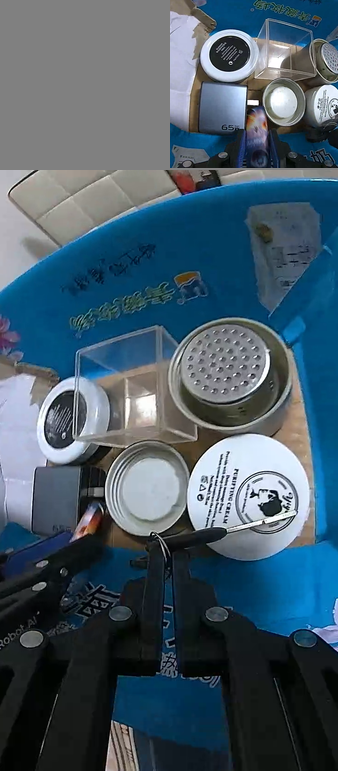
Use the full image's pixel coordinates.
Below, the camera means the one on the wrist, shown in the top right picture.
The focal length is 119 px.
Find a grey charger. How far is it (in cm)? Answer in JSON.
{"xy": [222, 107], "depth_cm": 12.0}
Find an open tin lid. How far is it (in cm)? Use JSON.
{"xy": [284, 102], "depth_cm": 14.9}
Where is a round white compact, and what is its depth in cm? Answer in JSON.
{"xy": [229, 55], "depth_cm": 12.7}
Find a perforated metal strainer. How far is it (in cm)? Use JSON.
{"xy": [332, 58], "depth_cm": 12.9}
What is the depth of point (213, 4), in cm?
10.5
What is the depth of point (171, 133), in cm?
11.1
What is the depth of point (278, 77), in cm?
15.2
